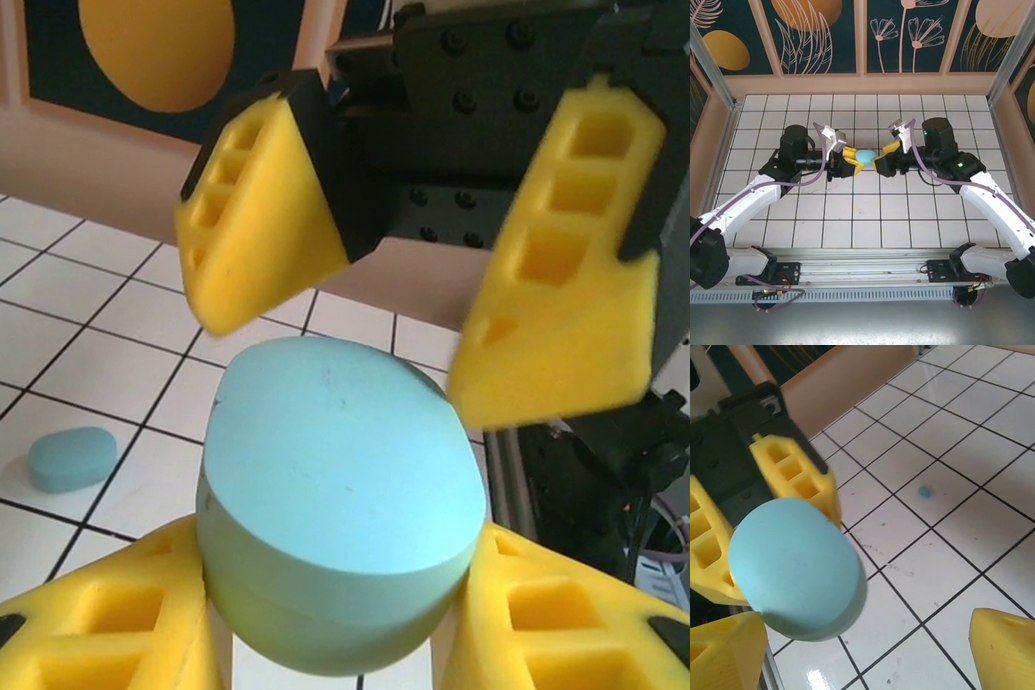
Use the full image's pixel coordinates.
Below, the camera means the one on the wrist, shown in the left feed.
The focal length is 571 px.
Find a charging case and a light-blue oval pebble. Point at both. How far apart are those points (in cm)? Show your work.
Charging case: at (342, 475), depth: about 7.5 cm
Light-blue oval pebble: at (72, 459), depth: about 39.7 cm
Difference in the image plane: about 18.5 cm
Depth difference = 39.7 - 7.5 = 32.2 cm
Total distance = sqrt(difference in the image plane^2 + depth difference^2) = sqrt(18.5^2 + 32.2^2) = 37.1 cm
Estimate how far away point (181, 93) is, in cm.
66.1
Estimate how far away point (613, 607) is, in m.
0.066
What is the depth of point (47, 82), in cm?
67.5
